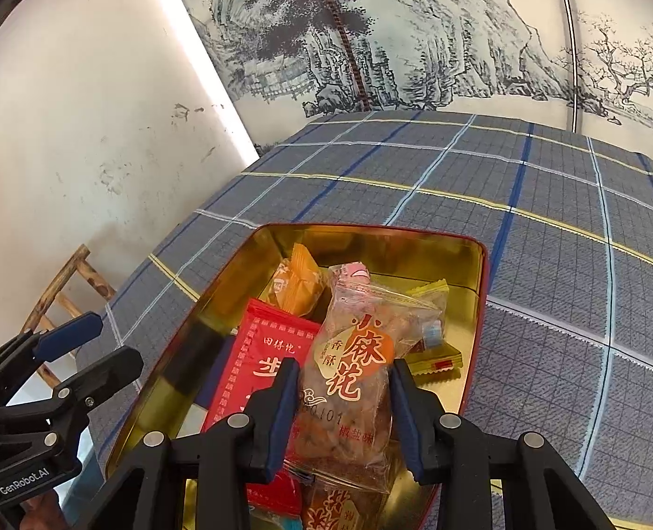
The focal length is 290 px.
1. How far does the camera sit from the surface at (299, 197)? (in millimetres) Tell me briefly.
Seen from the camera, the surface at (299, 197) lies at a depth of 355 mm.
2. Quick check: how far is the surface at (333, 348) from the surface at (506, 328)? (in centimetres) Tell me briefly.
As the crow flies, the surface at (333, 348) to the surface at (506, 328) is 12.0 cm.
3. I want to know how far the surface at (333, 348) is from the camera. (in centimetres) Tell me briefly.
Looking through the camera, the surface at (333, 348) is about 11.4 cm away.
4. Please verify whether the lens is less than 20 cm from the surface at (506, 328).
Yes
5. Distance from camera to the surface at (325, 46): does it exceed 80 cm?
No
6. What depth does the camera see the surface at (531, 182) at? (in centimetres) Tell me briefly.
Along the camera's viewing axis, the surface at (531, 182) is 24.6 cm out.
